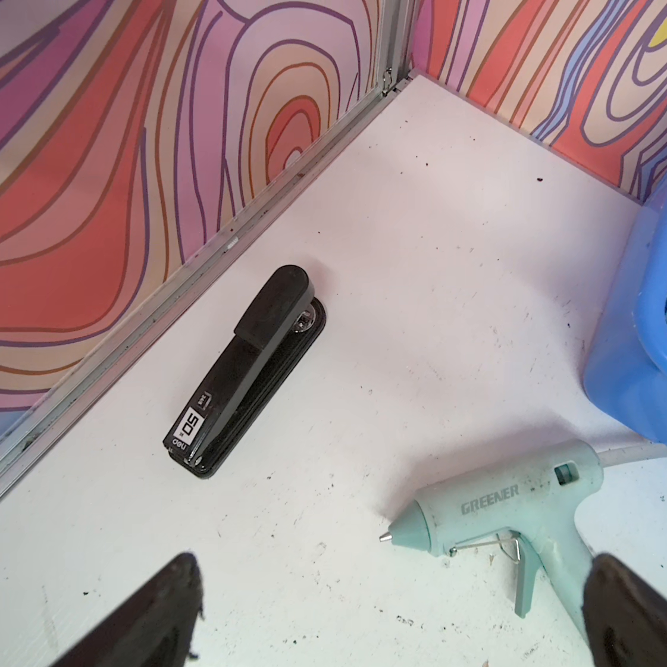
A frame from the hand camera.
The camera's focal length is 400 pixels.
Operator: Where does the black stapler located at (279, 325) sit, left or right, with respect to the gripper?
Robot: Left
Operator: Compute the lateral displacement of the pale green glue gun located at (522, 497) from the center of the fingertips. Use centimeters.
Robot: Right: 9.0 cm
Operator: The black stapler located at (279, 325): how far in front of the fingers, along the direction the hand points in centimeters?
Robot: About 19.3 cm
Operator: Along the tool's pointing axis, how far past the tip is the pale green glue gun located at (522, 497) in centimeters?
Robot: About 14.1 cm
